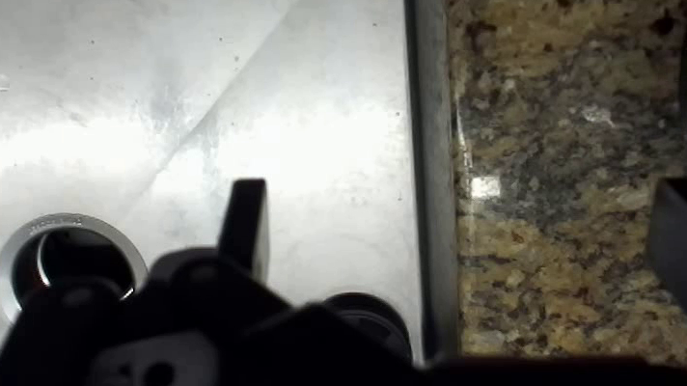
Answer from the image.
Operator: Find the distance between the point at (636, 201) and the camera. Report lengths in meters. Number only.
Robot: 0.344
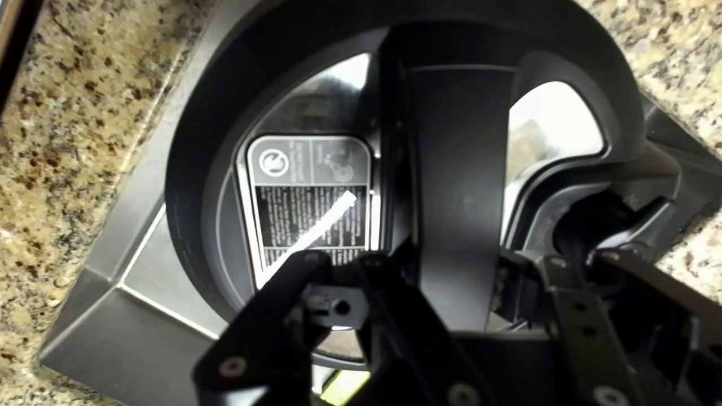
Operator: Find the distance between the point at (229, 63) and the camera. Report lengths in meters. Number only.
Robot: 0.145
